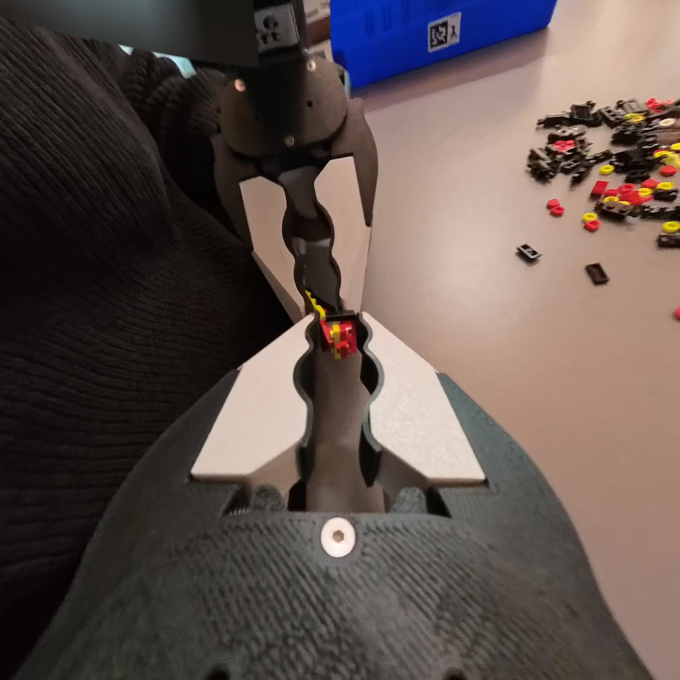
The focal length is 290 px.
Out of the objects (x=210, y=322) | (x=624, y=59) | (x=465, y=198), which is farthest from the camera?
(x=624, y=59)

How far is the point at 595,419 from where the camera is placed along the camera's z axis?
0.515 ft

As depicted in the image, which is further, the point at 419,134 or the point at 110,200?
the point at 419,134

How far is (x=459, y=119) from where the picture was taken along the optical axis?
12.98 inches

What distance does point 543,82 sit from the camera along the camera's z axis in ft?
1.05

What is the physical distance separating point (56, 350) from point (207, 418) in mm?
101

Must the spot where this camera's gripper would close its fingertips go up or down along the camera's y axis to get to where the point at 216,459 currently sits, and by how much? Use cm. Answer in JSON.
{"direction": "down", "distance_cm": 4.2}

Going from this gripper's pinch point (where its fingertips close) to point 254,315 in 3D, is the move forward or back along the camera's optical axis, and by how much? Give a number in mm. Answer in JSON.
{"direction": "forward", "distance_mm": 69}

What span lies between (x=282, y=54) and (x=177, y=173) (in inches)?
7.30

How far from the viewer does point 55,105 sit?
0.13 meters

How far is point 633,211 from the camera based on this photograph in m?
0.20

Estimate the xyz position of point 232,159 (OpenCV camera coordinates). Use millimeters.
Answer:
(-61, -104, 164)

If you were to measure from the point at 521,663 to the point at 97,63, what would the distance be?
31.5 cm

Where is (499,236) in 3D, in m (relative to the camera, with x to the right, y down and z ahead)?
(0.131, -0.086, 0.235)

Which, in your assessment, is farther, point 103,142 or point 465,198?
point 465,198

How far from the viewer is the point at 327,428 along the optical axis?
0.20 m

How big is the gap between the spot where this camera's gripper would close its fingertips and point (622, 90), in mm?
379

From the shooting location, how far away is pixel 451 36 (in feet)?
1.25

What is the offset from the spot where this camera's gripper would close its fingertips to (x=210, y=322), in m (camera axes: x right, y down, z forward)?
(-0.089, 0.002, 0.042)

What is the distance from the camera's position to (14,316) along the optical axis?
0.376 ft

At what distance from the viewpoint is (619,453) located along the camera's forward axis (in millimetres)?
147

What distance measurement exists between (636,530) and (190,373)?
240 mm

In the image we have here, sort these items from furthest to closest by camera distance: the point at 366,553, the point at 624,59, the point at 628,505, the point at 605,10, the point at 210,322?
1. the point at 605,10
2. the point at 624,59
3. the point at 210,322
4. the point at 628,505
5. the point at 366,553

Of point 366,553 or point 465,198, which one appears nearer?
point 366,553

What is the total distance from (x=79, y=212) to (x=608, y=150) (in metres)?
0.38

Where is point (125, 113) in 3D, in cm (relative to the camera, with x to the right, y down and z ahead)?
(-13.8, -14.5, 18.3)

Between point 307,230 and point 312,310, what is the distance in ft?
0.29
